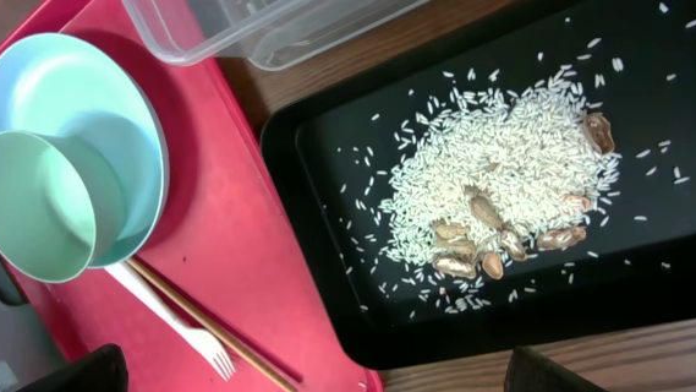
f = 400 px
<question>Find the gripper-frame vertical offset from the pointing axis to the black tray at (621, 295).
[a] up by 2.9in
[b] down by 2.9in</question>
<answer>[b] down by 2.9in</answer>
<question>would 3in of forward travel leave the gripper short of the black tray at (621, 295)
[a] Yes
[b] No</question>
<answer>[a] Yes</answer>
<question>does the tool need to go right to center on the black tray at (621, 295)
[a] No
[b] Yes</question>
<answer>[b] Yes</answer>
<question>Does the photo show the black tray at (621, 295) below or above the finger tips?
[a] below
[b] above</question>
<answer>[b] above</answer>
